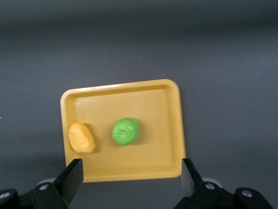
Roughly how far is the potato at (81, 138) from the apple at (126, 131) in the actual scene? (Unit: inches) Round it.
5 inches
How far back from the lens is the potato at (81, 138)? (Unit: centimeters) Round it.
45 centimeters
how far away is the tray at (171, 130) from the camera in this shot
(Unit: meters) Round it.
0.47 meters
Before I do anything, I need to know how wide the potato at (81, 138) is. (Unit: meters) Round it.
0.07 meters
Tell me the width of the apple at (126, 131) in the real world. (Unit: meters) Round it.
0.07 meters
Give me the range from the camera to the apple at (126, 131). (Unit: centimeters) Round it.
42 centimeters
